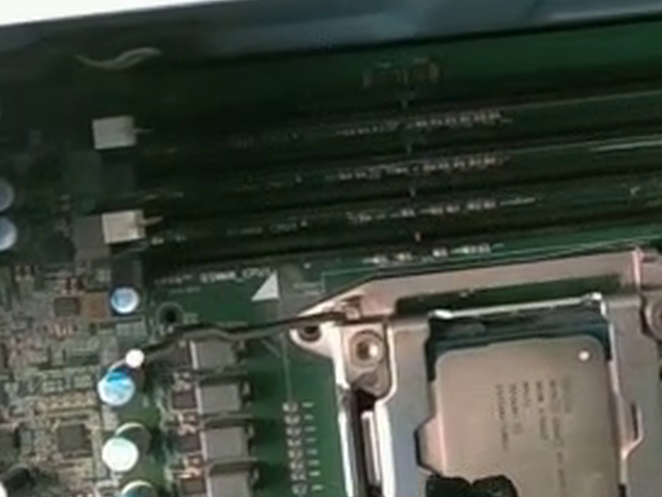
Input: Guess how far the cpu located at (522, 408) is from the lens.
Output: 0.220 meters
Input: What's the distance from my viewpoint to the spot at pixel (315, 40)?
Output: 0.219 meters
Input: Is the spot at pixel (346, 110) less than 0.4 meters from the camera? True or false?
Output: True
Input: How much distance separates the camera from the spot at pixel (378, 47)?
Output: 0.216 meters
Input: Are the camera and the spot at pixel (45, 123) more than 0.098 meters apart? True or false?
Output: True
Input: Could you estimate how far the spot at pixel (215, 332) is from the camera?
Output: 0.228 meters
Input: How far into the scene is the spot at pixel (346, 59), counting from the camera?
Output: 0.221 meters
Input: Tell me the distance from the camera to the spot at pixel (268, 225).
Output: 0.227 meters
